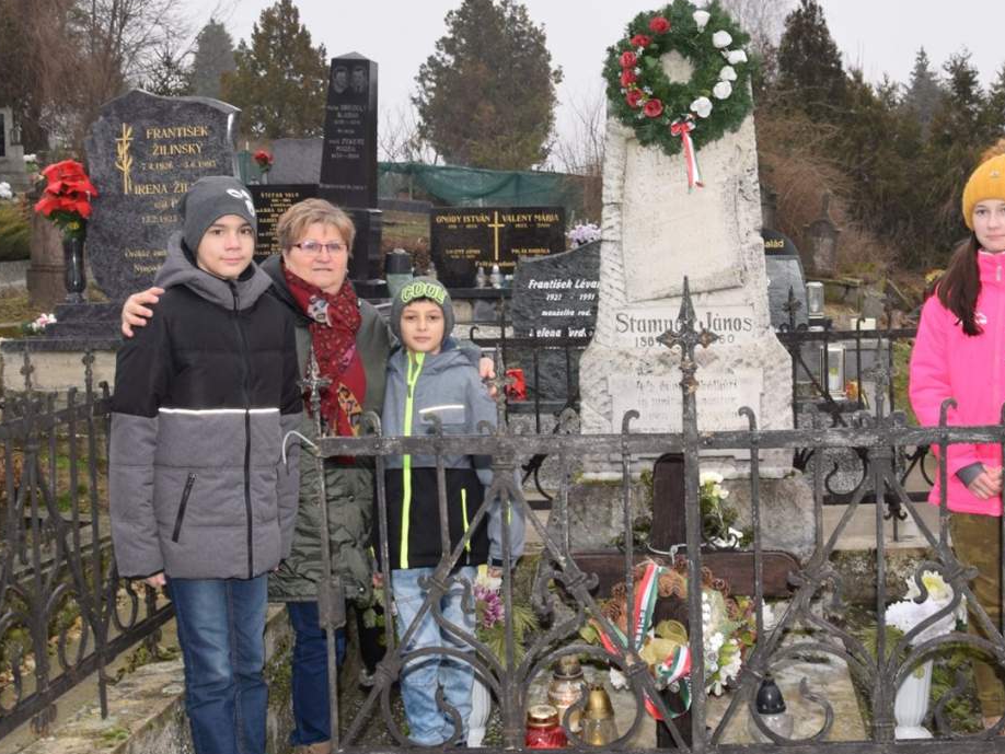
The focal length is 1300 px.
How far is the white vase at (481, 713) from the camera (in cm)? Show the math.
Endpoints: (478, 679), (469, 747)
Physical size ~ 21.4 cm
Size in pixels = sqrt((478 - 469)**2 + (747 - 679)**2) = 69 px
Distance from the camera = focal length * physical size / size in pixels = 1300 * 21.4 / 69 = 403.2 cm
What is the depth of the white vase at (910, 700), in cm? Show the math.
Endpoints: (923, 662), (922, 739)
Physical size ~ 25.2 cm
Size in pixels = sqrt((923 - 922)**2 + (739 - 662)**2) = 77 px
Distance from the camera = focal length * physical size / size in pixels = 1300 * 25.2 / 77 = 425.5 cm
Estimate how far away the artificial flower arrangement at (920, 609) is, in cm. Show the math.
Endpoints: (939, 573), (887, 626)
Physical size ~ 24.8 cm
Size in pixels = sqrt((939 - 887)**2 + (626 - 573)**2) = 74 px
Distance from the camera = focal length * physical size / size in pixels = 1300 * 24.8 / 74 = 435.7 cm
